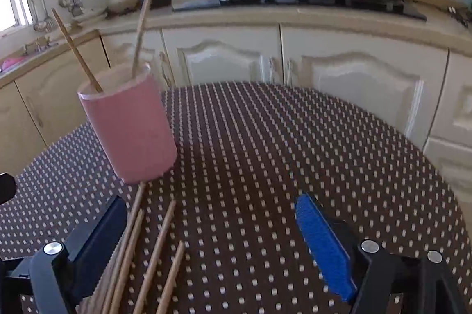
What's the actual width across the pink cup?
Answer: 76 mm
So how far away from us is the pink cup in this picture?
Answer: 227 mm
